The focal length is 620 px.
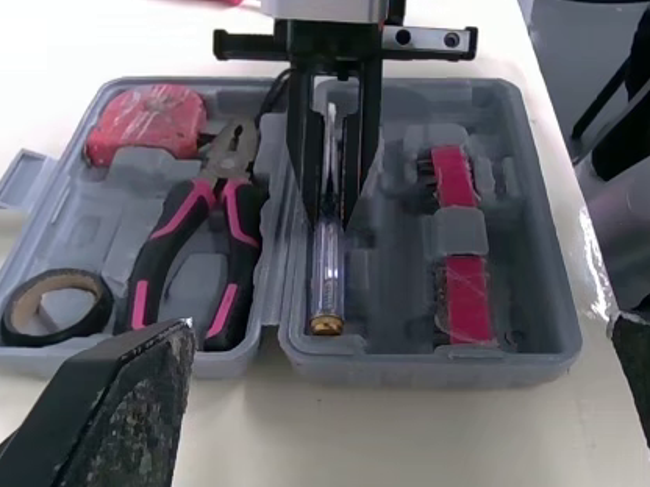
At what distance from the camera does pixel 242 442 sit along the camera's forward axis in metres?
0.233

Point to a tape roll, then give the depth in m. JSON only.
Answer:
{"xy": [55, 305], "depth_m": 0.267}

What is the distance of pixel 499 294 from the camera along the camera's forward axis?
0.846ft

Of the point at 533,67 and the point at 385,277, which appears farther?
the point at 533,67

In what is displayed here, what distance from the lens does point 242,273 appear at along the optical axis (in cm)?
26.1

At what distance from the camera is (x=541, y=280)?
0.250 meters

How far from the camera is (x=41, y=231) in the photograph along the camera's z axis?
0.976ft

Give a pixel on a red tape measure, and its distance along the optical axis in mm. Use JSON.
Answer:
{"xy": [149, 120], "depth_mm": 335}

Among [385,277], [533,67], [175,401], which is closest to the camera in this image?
[175,401]

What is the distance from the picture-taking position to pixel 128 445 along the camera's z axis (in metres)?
0.072

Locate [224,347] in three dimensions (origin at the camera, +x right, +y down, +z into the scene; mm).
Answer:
(-40, 42, 245)

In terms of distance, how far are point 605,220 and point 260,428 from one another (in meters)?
0.341

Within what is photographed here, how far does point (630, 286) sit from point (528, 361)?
10.65 inches

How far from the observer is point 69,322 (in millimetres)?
261

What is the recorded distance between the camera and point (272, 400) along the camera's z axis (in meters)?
0.243

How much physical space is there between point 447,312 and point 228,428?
98mm

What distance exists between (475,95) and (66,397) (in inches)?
12.58

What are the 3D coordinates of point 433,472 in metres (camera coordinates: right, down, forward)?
(0.040, 0.085, 0.222)
